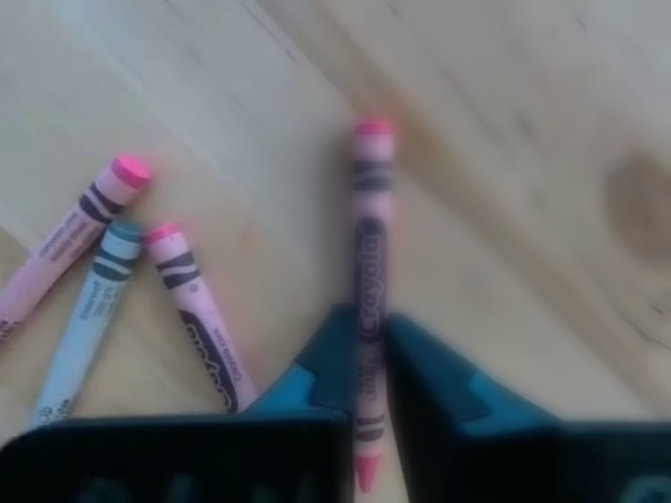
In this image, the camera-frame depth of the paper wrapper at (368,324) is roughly 10 cm.
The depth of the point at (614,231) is 10 cm.
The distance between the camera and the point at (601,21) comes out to 9 cm.
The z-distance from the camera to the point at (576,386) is 11 cm.
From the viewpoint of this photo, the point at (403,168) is 10 cm away.
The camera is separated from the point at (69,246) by 10 cm.
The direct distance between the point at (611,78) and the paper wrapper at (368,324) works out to 7 cm.
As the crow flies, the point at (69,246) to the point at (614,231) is 12 cm.
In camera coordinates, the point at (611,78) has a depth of 9 cm.
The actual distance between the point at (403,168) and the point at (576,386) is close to 7 cm.
